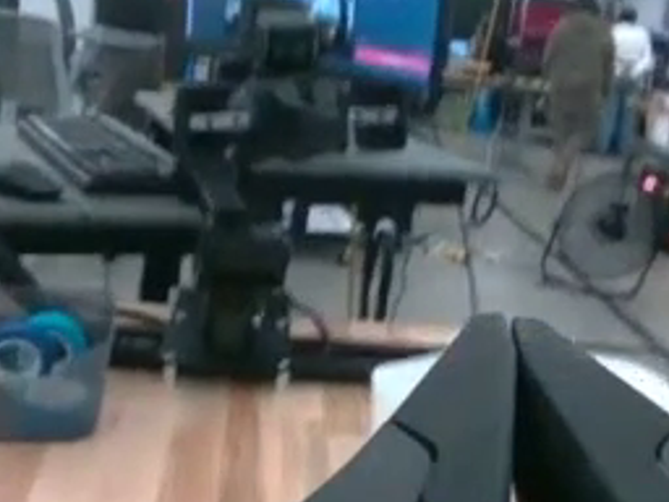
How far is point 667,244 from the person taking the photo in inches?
182.05

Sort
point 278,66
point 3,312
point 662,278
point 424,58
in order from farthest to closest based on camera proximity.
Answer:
point 662,278 → point 424,58 → point 3,312 → point 278,66

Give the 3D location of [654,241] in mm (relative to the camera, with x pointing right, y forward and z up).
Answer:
(1787, 4574, 50)

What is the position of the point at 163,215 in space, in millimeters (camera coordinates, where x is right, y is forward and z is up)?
(-215, 1119, 47)

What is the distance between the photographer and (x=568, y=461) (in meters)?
0.072

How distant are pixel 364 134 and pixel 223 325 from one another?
0.811ft

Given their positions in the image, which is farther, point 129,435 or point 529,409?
point 129,435

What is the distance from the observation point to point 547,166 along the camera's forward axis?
16.337ft

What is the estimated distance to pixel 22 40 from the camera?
3.370m

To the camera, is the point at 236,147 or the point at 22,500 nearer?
the point at 22,500

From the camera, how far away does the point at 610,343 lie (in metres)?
3.330

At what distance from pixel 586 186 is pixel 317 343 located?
3561 mm

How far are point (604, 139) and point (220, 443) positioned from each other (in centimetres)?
443.3

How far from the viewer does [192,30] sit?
5.045 feet

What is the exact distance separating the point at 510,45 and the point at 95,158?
4.110 metres

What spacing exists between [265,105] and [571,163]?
14.507 ft

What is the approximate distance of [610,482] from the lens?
6.3cm

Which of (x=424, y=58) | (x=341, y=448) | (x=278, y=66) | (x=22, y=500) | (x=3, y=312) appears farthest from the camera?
(x=424, y=58)

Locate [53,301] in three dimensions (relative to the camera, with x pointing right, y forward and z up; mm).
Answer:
(-253, 812, -45)

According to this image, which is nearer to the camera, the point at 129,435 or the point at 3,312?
the point at 129,435

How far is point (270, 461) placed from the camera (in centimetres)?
71.1

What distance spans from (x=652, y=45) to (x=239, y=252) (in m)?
4.755

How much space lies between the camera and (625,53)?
475.0 centimetres
